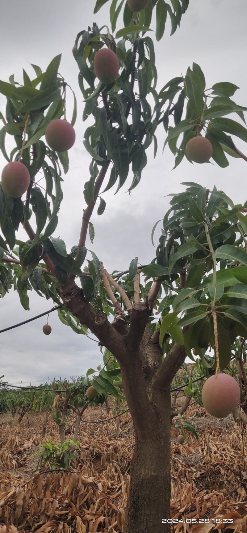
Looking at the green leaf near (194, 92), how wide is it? Around 1.7 in
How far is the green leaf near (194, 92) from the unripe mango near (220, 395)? Around 32.9 in
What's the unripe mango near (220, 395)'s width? Around 3.1 in
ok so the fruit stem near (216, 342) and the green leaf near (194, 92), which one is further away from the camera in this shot The green leaf
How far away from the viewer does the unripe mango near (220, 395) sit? Around 33.4 in
